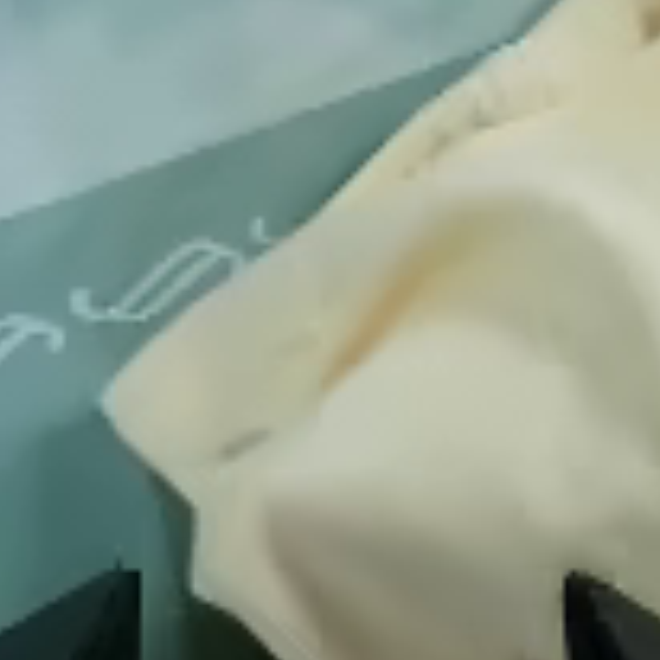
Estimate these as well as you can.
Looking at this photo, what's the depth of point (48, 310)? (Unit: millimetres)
236mm, roughly.
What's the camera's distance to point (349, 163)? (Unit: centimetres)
27.2cm or so.
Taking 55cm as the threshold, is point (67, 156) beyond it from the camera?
No.
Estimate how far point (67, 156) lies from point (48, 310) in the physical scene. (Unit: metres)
Estimated: 0.024m.
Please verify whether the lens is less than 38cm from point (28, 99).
Yes.
